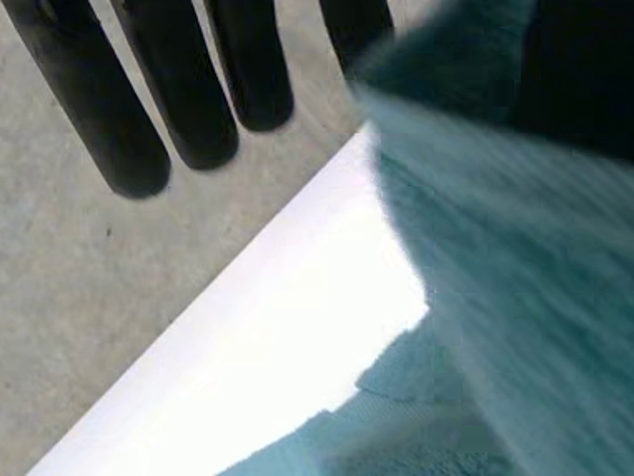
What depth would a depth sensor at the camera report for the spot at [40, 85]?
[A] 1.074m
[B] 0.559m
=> B
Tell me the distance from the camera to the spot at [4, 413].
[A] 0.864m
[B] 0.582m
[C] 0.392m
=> B
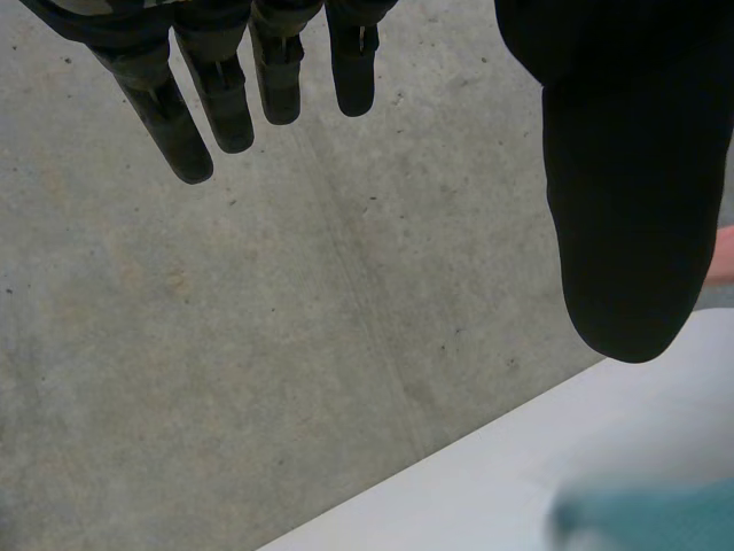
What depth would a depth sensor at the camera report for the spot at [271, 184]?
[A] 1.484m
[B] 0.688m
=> B
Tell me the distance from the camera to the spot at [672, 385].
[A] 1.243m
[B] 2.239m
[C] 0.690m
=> C
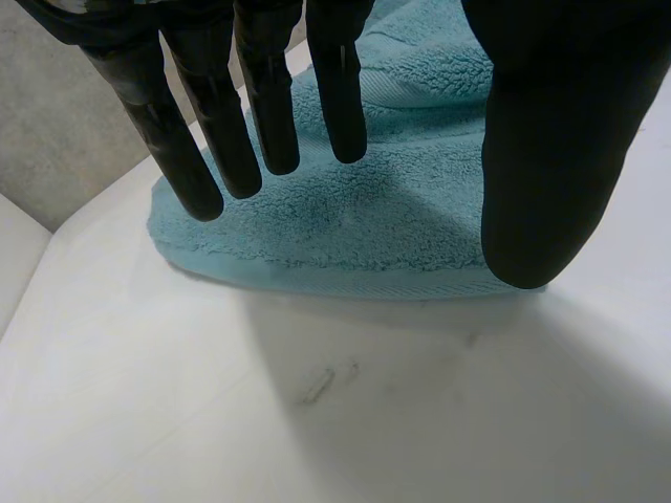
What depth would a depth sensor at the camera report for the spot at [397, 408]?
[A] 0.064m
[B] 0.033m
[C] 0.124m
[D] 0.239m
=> C
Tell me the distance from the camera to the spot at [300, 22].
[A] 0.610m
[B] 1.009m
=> A
